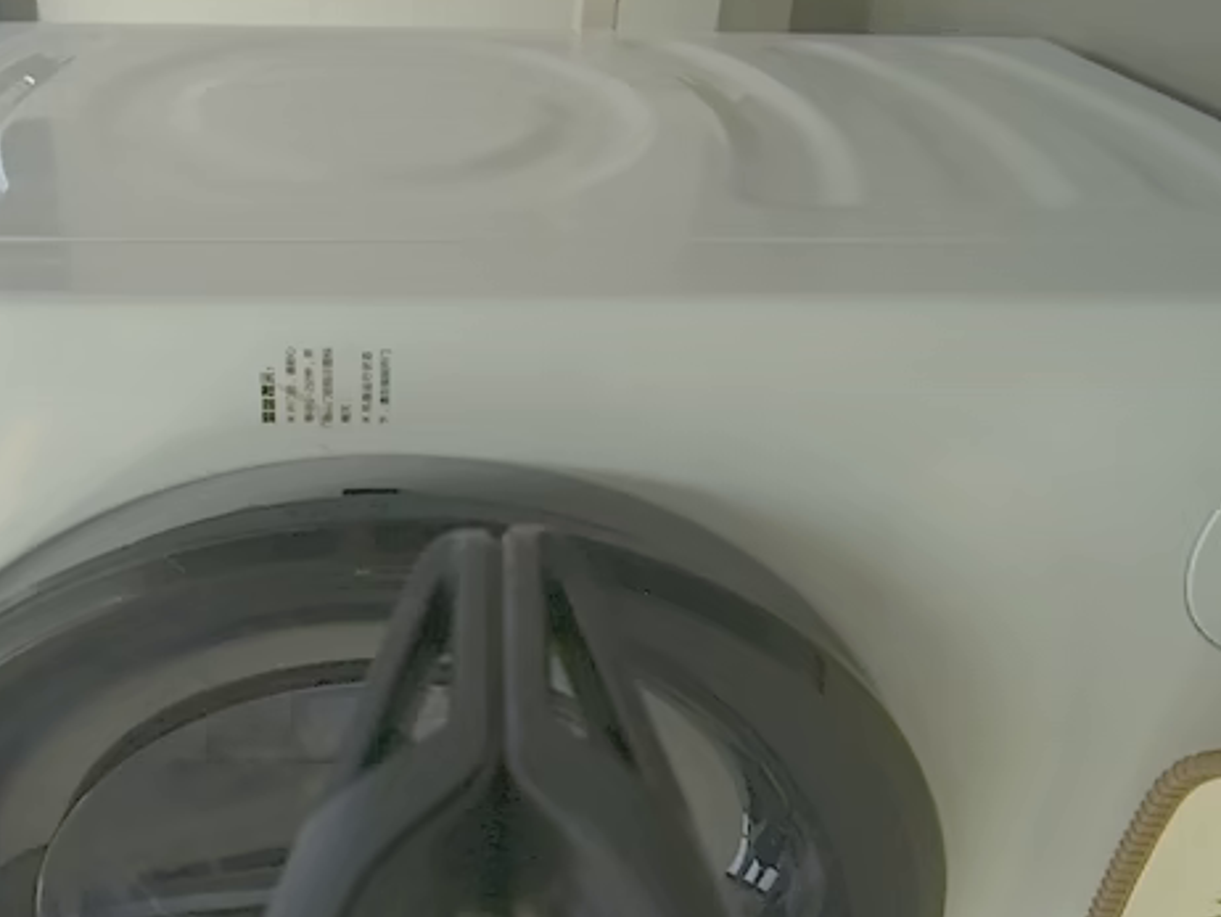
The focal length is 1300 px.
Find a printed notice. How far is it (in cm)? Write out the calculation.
Pixel: (323, 392)
Edge pixels: (257, 385), (395, 385)
Span in the image = 395 − 257 = 138 px
Real span ≈ 4.6 cm
Distance = focal length × real span / span in the image = 1300 × 4.6 / 138 = 43.3 cm
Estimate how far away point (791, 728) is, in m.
0.48
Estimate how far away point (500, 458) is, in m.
0.46
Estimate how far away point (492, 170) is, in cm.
50.8
